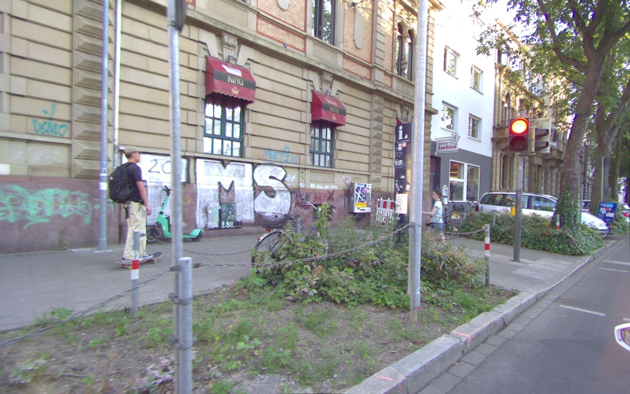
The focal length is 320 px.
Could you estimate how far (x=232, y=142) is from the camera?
28.4ft

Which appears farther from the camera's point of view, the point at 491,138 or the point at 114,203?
the point at 491,138

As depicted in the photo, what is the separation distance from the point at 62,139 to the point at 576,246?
12.4 meters

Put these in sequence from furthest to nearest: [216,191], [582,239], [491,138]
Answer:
[491,138] → [582,239] → [216,191]

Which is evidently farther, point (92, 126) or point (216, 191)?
point (216, 191)

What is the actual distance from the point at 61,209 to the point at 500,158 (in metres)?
25.3

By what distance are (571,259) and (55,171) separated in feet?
38.1

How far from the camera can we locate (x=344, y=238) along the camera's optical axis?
5333mm

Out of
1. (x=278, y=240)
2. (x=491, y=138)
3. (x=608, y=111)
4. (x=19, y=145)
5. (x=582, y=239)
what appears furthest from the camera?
(x=491, y=138)

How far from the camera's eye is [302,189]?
10138 mm

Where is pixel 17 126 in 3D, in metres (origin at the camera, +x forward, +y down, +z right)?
(5.64, -1.22, -5.23)

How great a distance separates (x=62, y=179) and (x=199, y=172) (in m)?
2.67

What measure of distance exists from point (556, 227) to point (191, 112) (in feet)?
33.4

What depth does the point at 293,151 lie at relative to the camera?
32.7 ft

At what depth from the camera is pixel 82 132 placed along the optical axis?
6187 millimetres

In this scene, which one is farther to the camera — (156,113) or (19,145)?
(156,113)

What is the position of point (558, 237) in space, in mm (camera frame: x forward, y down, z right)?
(8953, 1026, 6696)

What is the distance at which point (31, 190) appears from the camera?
5.69m

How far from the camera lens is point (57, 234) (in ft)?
19.5

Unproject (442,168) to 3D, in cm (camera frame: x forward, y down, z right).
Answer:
(1683, -154, 650)

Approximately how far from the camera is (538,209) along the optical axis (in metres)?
12.9

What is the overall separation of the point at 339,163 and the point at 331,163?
0.35 meters

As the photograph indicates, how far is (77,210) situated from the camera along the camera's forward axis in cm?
616
